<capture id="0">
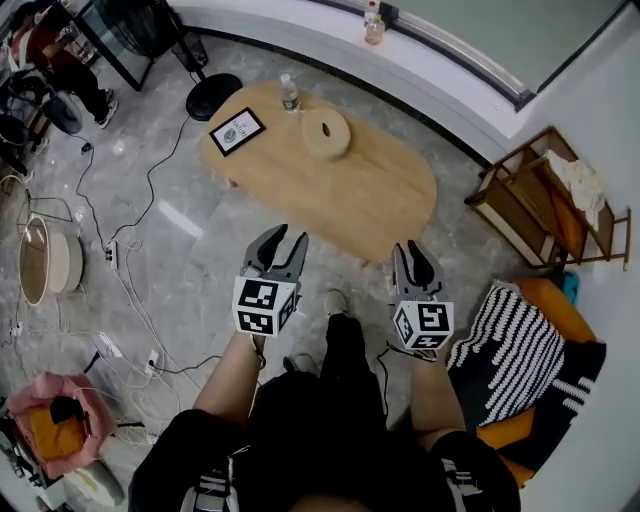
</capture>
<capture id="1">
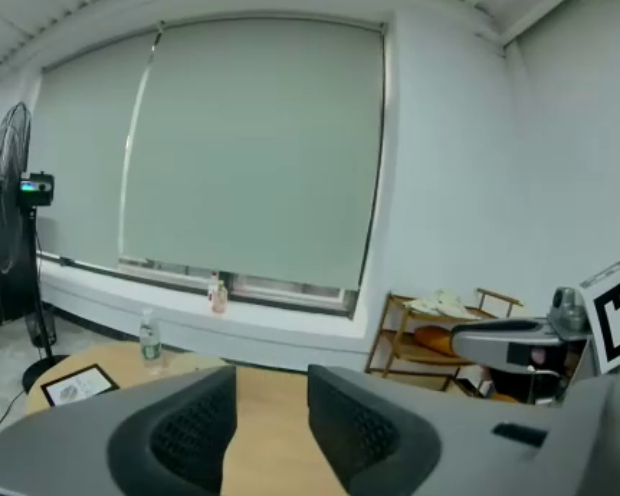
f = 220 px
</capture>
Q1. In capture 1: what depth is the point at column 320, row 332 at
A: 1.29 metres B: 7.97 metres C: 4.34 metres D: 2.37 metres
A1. A

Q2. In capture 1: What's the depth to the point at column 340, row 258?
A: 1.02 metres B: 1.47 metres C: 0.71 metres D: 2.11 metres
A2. B

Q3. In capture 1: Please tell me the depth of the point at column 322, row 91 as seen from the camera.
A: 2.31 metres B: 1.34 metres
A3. B

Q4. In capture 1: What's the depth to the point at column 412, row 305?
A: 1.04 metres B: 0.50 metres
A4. A

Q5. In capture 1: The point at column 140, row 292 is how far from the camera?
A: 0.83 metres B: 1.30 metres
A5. B

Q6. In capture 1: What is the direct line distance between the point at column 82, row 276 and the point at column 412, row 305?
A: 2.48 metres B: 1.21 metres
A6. A

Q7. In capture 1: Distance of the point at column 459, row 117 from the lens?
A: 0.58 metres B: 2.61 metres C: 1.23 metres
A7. C

